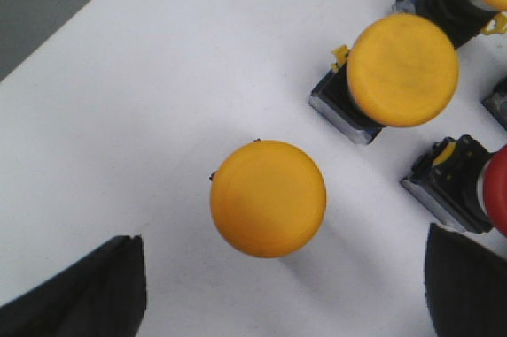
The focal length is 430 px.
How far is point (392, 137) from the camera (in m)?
0.22
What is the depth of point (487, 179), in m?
0.15
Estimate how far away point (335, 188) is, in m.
0.22
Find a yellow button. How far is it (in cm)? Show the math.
Position in the image: (269, 195)
Edge pixels: (210, 199), (325, 199)
Apparent span = 325 − 210 = 115 px
Real span ≈ 3.7 cm
Distance = focal length × real span / apparent span = 430 × 3.7 / 115 = 13.8 cm
